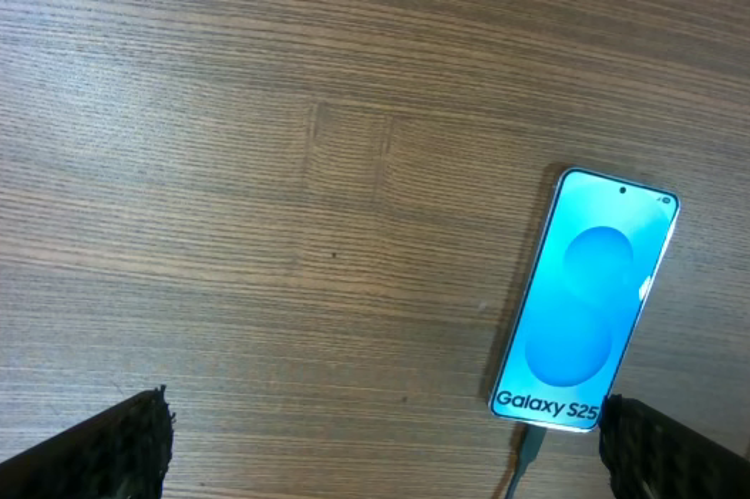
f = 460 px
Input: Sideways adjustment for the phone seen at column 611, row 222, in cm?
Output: Probably 11.5 centimetres to the right.
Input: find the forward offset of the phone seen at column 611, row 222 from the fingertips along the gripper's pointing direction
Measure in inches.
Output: 6.2 inches from the fingertips.
